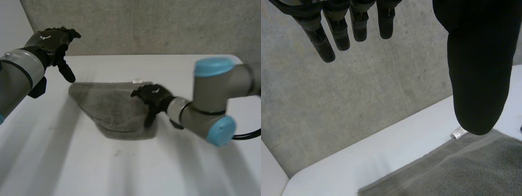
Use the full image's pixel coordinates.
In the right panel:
Input: So which is further, the towel at (456, 172) or pixel (322, 163)?
A. the towel at (456, 172) B. pixel (322, 163)
Output: B. pixel (322, 163)
Input: Depth estimate for pixel (388, 180), please.
A. 700 mm B. 249 mm C. 418 mm
Output: C. 418 mm
Input: Can you tell me which is farther away, pixel (302, 130) or pixel (354, 172)?
A. pixel (302, 130) B. pixel (354, 172)
Output: A. pixel (302, 130)
Input: What's the camera's distance to pixel (515, 80)?
A. 1321 mm B. 684 mm
Output: B. 684 mm
